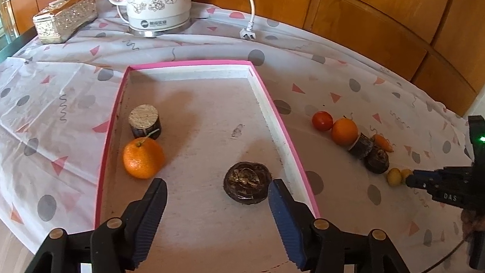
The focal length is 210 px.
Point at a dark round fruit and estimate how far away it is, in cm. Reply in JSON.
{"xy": [246, 184], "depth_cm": 18.0}
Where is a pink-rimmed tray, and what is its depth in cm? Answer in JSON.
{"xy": [185, 64], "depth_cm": 29.4}
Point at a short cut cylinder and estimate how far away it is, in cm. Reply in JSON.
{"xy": [145, 121], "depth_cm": 21.3}
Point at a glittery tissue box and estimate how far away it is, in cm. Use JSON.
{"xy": [66, 16], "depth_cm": 37.6}
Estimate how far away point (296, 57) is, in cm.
36.0
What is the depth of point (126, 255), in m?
0.059
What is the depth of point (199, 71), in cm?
30.3
